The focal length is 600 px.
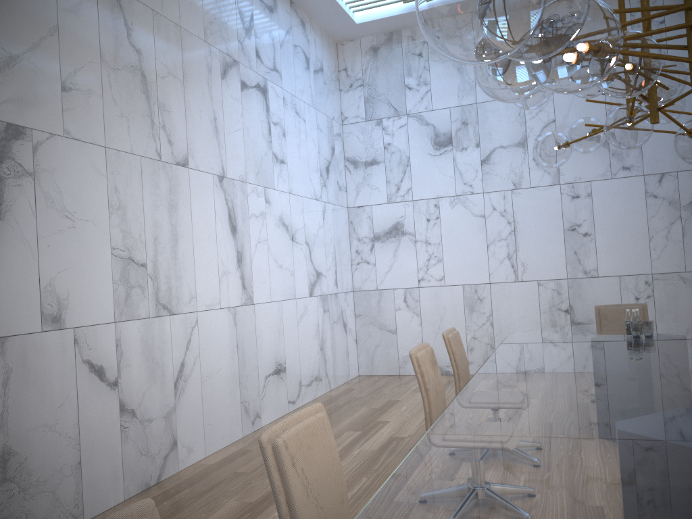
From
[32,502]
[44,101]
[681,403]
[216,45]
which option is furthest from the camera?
[216,45]

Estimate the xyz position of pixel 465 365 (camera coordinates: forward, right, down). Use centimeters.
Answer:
(476, 95, 84)

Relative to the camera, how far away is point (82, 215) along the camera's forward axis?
4.02m

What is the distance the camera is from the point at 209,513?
12.6 ft

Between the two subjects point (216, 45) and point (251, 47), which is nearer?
point (216, 45)

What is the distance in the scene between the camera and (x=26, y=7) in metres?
3.71

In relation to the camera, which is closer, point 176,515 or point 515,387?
point 515,387

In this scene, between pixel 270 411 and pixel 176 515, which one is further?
pixel 270 411

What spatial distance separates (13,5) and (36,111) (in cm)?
63

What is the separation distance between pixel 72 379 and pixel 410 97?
6.31m

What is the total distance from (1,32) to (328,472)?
3207 millimetres

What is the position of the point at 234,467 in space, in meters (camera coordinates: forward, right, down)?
(4.81, -0.90, 1.67)

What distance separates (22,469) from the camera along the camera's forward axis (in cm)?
345

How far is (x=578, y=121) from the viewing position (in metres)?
4.67

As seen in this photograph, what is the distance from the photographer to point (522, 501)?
159 centimetres

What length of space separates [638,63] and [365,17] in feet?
21.3

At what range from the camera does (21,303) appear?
11.6ft

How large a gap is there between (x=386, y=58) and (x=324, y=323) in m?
3.99

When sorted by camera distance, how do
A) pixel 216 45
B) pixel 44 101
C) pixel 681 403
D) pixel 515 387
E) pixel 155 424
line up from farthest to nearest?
pixel 216 45, pixel 155 424, pixel 44 101, pixel 515 387, pixel 681 403

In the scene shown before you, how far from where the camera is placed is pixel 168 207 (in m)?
4.90

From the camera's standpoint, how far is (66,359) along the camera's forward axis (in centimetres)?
381

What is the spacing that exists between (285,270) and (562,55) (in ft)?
17.5

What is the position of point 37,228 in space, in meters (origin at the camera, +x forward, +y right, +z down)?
(3.67, -1.89, -0.19)
